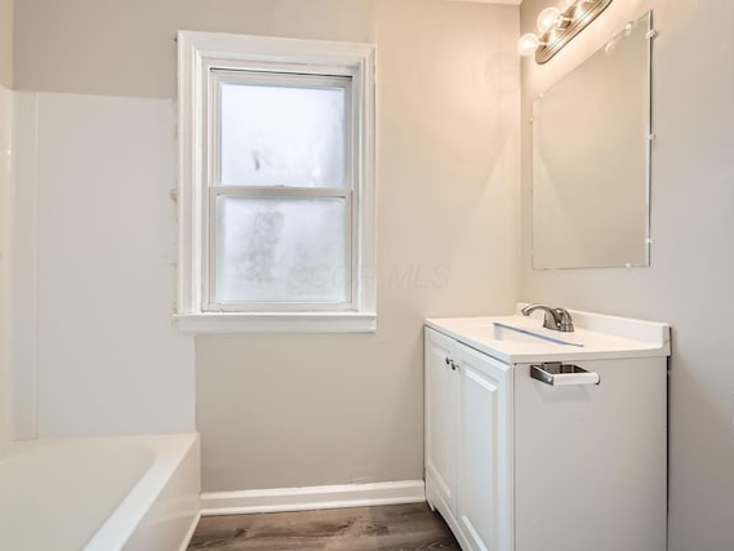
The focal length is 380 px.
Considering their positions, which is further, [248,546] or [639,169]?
[248,546]

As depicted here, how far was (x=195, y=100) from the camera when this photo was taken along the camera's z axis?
1715 mm

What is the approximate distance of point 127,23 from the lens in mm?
1679

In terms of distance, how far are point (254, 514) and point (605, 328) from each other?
1655mm

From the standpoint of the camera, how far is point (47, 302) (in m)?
1.65

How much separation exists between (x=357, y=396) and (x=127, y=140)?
5.09 feet

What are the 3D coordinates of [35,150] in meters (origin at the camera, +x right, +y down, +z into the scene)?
(-1.42, -0.54, 1.64)

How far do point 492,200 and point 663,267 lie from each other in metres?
0.86

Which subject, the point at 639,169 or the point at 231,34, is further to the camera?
the point at 231,34

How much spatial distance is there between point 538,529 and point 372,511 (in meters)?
0.88

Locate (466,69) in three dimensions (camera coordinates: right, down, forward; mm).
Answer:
(481, -999, 1849)

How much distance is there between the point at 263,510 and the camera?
1734 millimetres

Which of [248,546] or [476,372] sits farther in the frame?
[248,546]

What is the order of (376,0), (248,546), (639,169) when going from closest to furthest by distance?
(639,169), (248,546), (376,0)

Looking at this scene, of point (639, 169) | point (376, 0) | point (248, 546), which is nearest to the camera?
point (639, 169)

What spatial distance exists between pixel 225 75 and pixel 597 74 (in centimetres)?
159

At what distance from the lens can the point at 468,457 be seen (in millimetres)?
1319

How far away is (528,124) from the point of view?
6.01 ft

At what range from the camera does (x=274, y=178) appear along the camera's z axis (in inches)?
73.0

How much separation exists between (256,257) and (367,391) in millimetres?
834

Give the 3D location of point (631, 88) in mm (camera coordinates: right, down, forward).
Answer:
(869, -615, 1254)

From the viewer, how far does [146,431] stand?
1.70m

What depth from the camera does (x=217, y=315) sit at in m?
1.70
